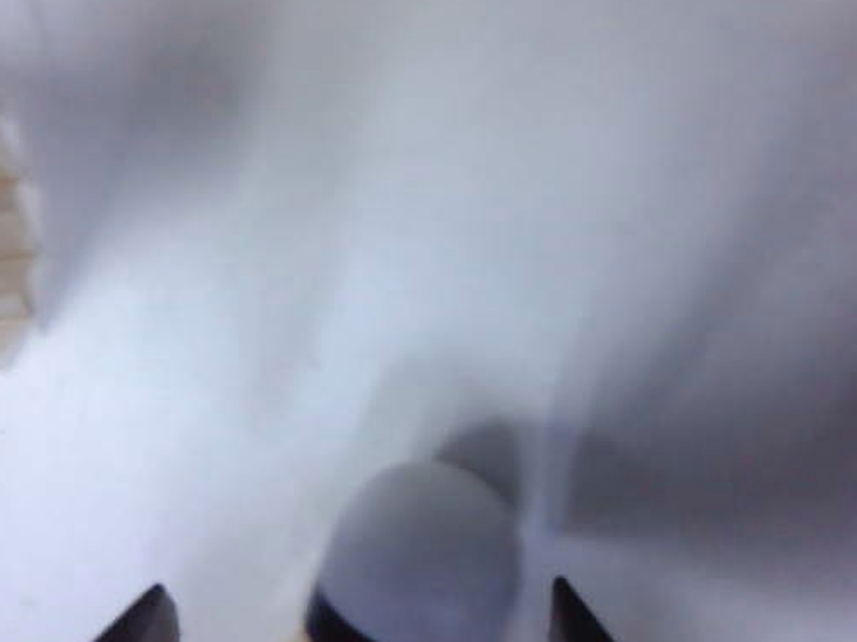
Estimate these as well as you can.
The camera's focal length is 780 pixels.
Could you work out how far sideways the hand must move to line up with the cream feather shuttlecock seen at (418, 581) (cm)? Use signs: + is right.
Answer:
0.6
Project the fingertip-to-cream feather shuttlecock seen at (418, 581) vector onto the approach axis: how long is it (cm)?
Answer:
0.7
